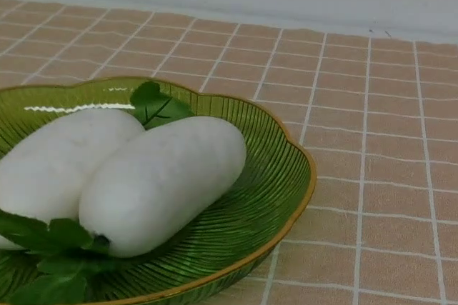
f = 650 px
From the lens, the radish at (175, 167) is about 0.329m away.
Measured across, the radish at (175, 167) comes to 0.052m.
